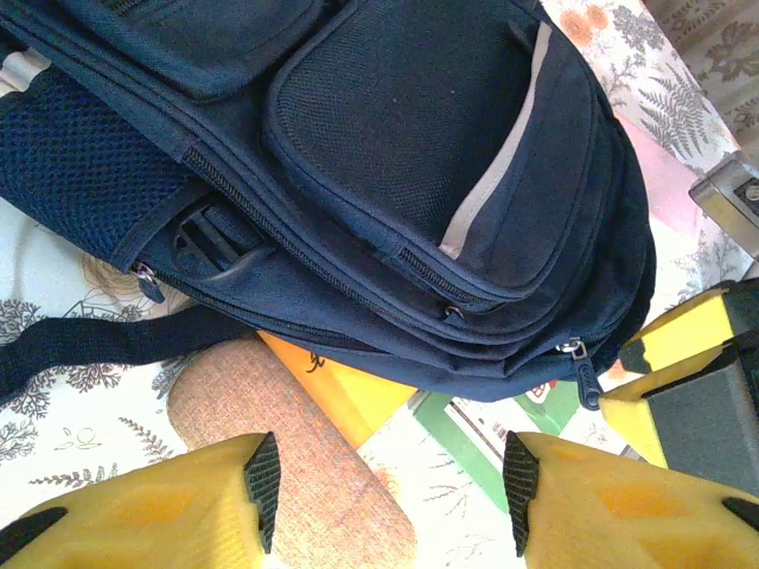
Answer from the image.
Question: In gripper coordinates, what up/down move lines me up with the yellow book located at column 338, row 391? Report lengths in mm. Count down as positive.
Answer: 99

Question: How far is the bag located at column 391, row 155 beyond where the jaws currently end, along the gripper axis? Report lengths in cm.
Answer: 14.9

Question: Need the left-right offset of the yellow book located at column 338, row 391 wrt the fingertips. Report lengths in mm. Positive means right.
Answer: -28

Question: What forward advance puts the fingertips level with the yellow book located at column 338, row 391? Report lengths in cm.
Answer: 14.3

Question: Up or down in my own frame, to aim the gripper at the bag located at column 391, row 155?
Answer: up

